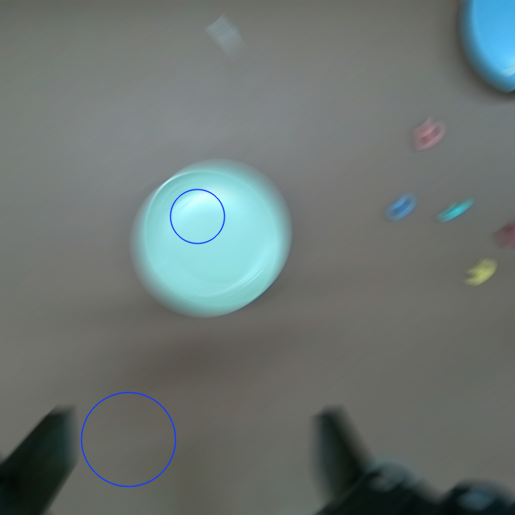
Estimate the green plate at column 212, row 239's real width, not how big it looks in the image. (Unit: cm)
About 19.8cm across.
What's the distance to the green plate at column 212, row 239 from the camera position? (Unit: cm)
Roughly 57.7cm from the viewpoint.
